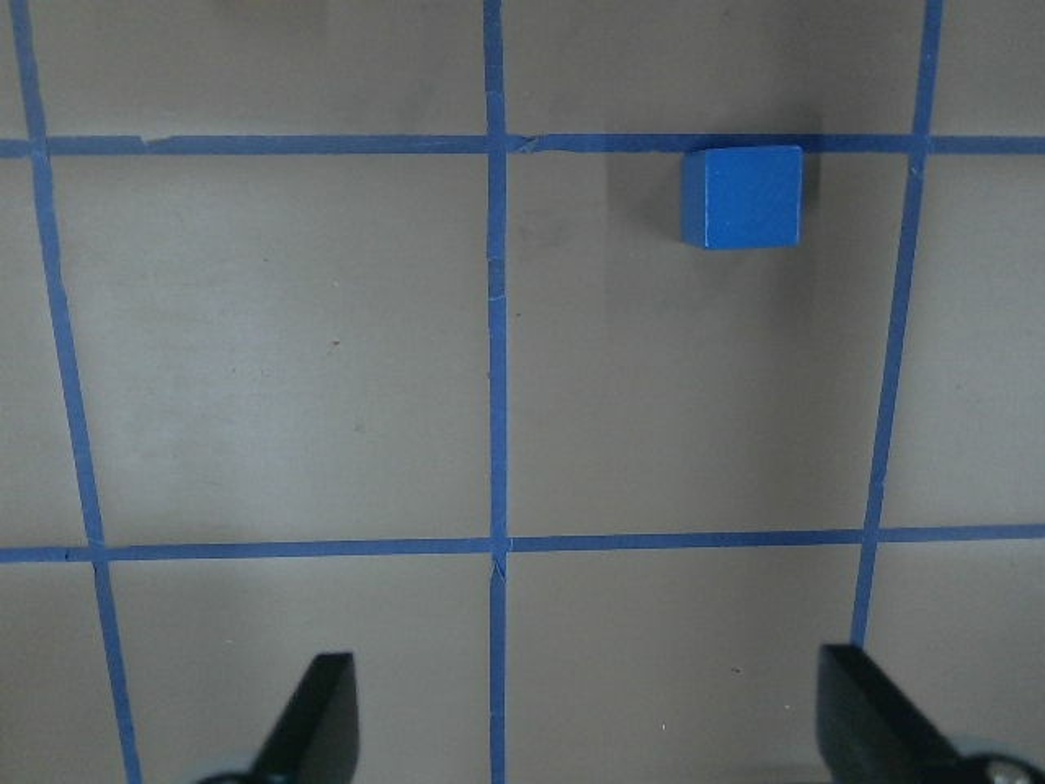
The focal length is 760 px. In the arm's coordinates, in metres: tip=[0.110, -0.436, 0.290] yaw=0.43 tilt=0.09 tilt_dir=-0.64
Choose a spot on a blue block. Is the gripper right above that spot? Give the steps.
Blue block: at (742, 191)
Going straight down, the gripper lands at: (524, 395)
Offset right in the picture: about 0.109 m
Offset up in the picture: about 0.112 m
Picture right, in the arm's axes = (cos(yaw), sin(yaw)) = (cos(0.43), sin(0.43)) = (0.909, 0.417)
Picture up, in the arm's axes = (-sin(yaw), cos(yaw)) = (-0.417, 0.909)
Move = offset right * picture right + offset up * picture up = 0.109 * (0.909, 0.417) + 0.112 * (-0.417, 0.909) = (0.052, 0.147) m
New position = tip + move = (0.110, -0.436) + (0.052, 0.147) = (0.162, -0.289) m
Length of the move = sqrt(0.052^2 + 0.147^2) = 0.156 m
Lined up (within 0.02 m)? 0.156 >= 0.02, so no
